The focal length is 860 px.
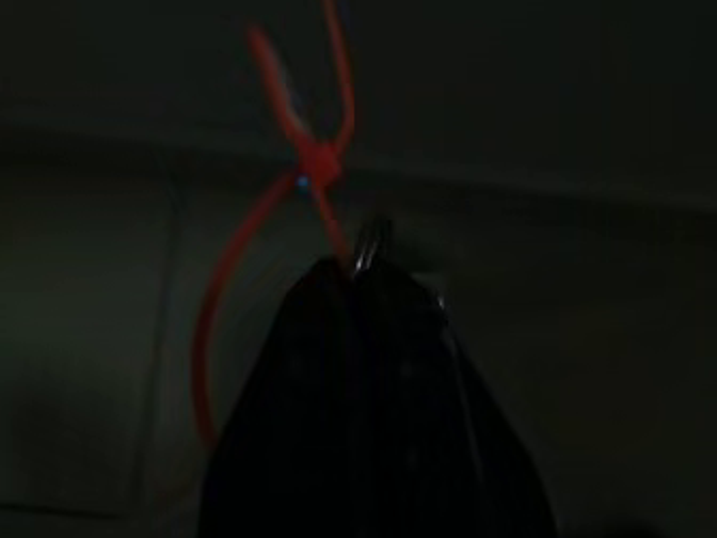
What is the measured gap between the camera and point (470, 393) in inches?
3.23

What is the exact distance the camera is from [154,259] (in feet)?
2.202

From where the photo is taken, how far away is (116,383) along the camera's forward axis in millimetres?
655

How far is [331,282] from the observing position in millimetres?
100

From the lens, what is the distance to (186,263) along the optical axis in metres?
0.674
